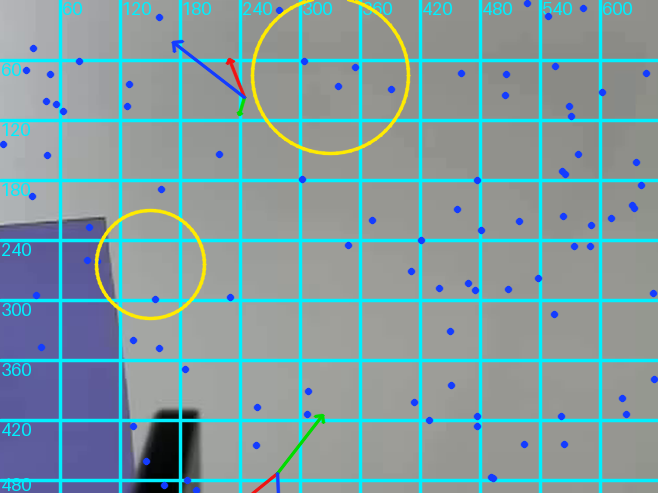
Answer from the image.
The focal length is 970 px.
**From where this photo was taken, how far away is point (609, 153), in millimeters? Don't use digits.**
seven hundred twenty-four millimetres

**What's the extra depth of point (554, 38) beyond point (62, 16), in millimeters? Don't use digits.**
ninety-six millimetres

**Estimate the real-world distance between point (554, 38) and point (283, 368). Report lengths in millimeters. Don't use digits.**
three hundred two millimetres

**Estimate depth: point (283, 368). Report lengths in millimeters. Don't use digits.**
seven hundred thirty-two millimetres

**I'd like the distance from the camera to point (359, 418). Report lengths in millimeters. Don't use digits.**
seven hundred seventy-four millimetres

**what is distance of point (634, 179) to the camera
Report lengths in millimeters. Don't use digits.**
seven hundred forty-one millimetres

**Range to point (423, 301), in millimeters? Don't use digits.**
seven hundred thirty-eight millimetres

